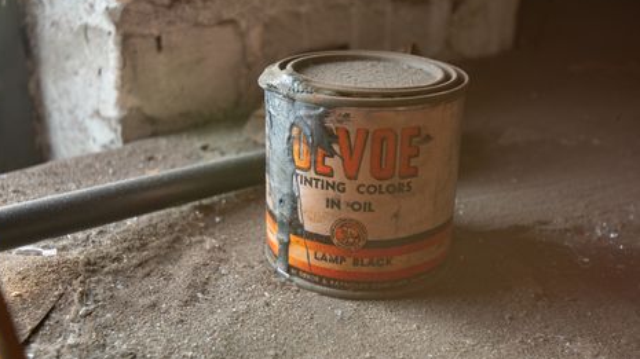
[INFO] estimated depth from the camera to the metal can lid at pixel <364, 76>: 0.445 m.
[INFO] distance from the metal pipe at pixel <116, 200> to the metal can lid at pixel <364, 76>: 0.128 m.
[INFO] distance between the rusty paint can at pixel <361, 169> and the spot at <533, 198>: 0.158 m.
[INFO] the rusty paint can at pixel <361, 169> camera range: 0.424 m.
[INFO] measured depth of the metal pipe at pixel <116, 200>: 0.474 m.
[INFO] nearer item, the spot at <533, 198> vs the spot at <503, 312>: The spot at <503, 312>.
